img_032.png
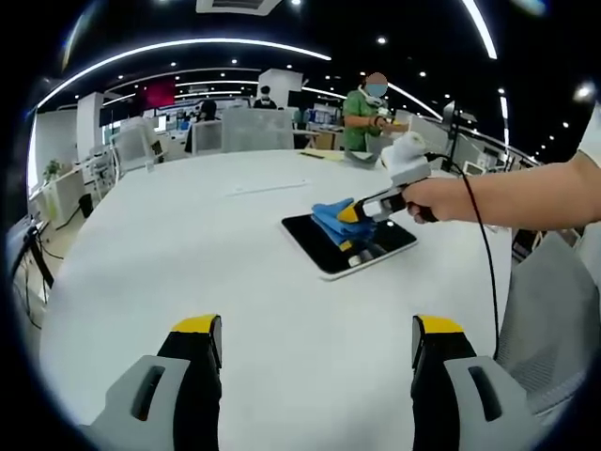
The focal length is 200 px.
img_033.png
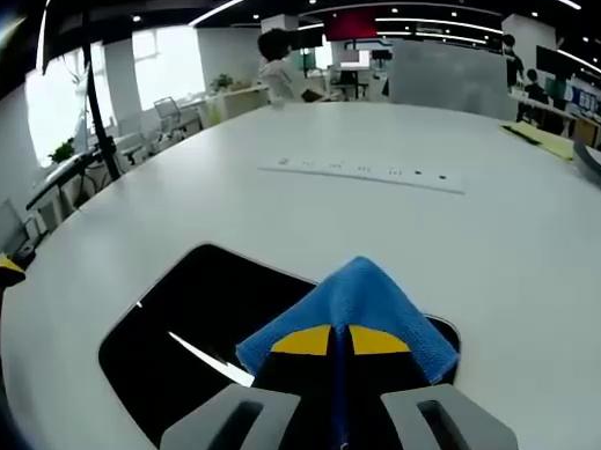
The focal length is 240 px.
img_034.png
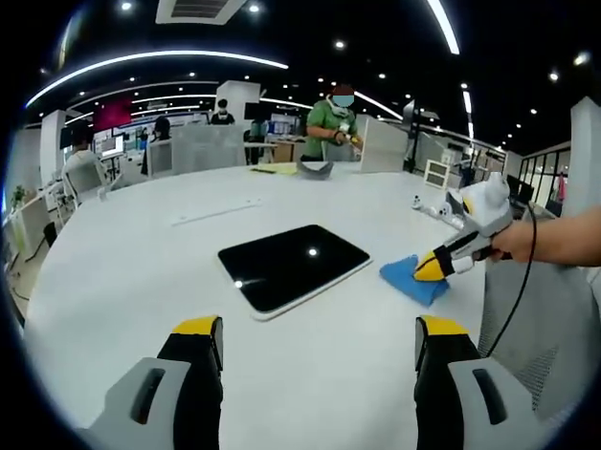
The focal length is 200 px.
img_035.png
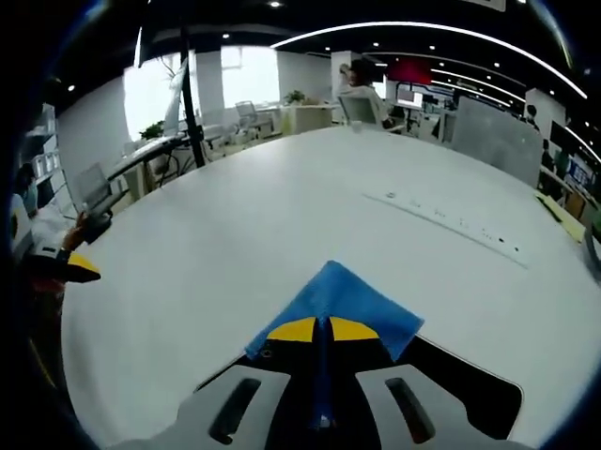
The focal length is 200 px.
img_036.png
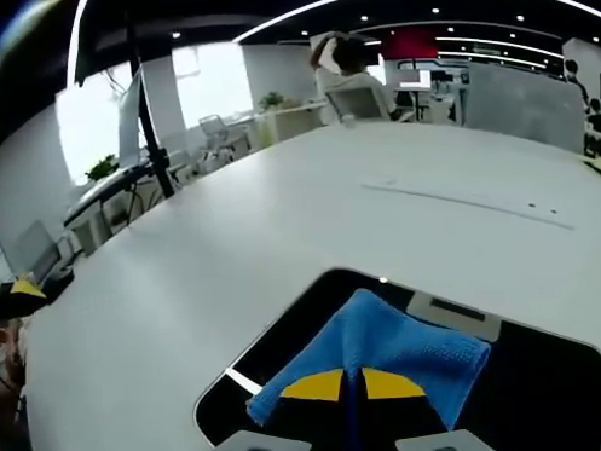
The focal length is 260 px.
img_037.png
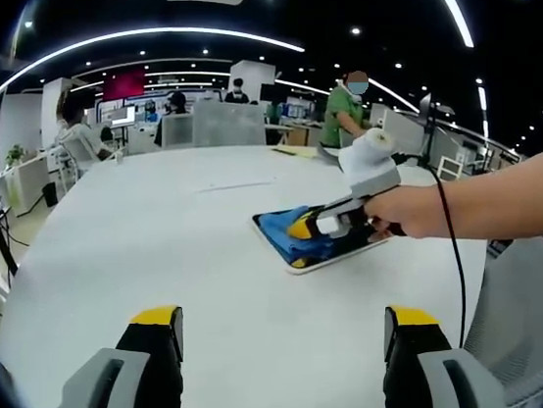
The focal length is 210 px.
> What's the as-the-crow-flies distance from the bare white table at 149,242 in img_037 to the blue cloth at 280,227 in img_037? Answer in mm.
222
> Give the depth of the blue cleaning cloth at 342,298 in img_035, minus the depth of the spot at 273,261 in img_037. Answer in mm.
-172
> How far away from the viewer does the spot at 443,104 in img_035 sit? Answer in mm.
4171
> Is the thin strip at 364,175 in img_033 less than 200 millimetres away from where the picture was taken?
No
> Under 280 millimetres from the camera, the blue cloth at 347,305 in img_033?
Yes
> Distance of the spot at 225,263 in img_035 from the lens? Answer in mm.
199
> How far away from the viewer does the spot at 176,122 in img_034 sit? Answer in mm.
4974
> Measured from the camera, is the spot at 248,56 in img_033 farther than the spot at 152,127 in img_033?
Yes
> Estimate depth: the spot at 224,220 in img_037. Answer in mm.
384
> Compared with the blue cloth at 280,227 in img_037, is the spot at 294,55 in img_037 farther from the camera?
Yes
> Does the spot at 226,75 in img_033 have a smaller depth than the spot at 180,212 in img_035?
No
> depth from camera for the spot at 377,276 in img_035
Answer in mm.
176
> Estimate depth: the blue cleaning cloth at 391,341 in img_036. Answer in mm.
109
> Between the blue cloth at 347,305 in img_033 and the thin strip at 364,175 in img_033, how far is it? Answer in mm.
216
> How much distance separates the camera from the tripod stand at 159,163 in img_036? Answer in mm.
683
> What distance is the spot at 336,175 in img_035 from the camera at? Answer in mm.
362
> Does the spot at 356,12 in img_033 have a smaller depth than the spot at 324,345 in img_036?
No
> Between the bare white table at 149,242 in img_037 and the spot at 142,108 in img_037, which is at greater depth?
spot at 142,108 in img_037
